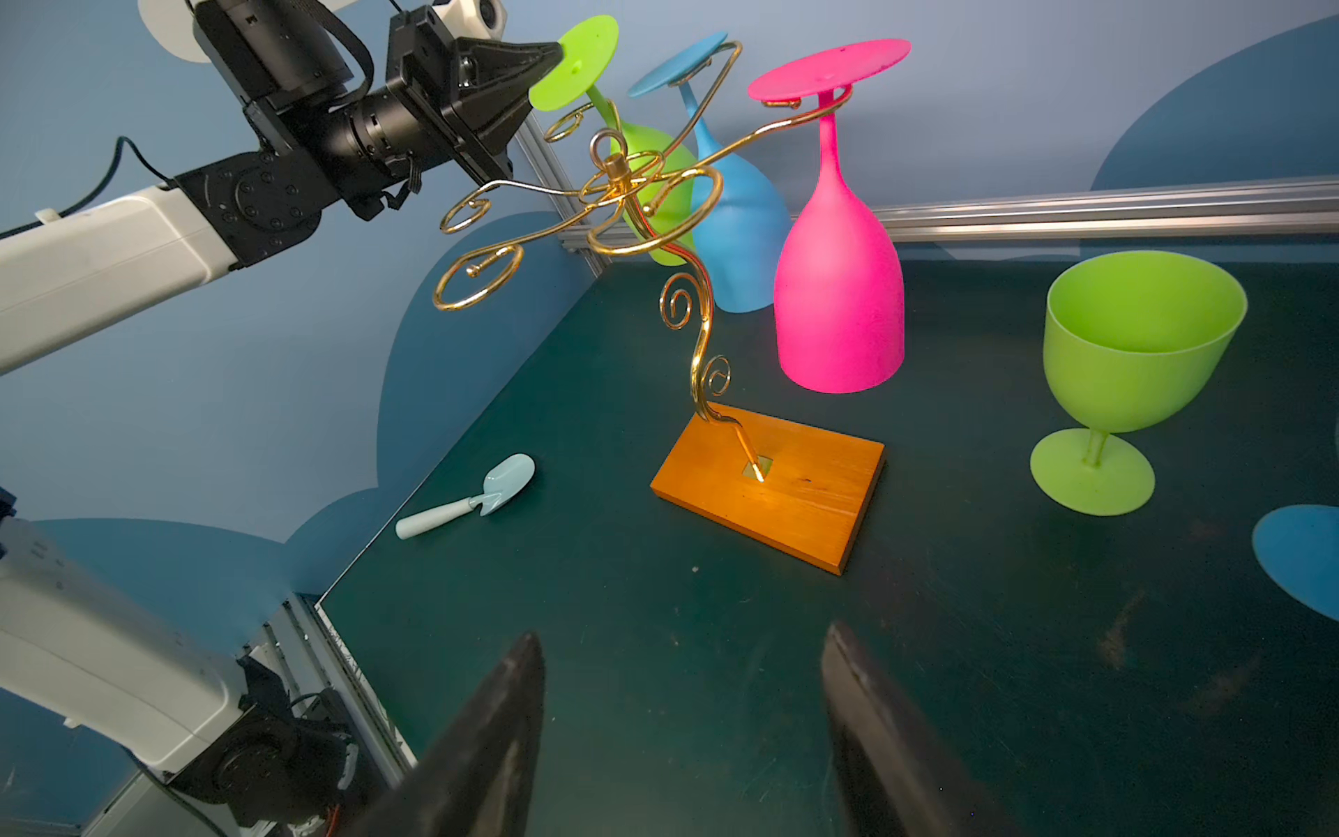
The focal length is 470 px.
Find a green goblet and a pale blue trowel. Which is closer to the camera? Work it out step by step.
Green goblet: pixel (1146, 312), depth ≈ 30.2 cm
Pale blue trowel: pixel (513, 472), depth ≈ 64.2 cm
Depths: 30.2 < 64.2
Closer: green goblet
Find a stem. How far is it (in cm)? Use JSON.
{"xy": [1095, 451], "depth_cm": 35.8}
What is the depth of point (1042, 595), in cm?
33.5
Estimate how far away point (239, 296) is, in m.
0.599
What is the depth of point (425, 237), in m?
0.755
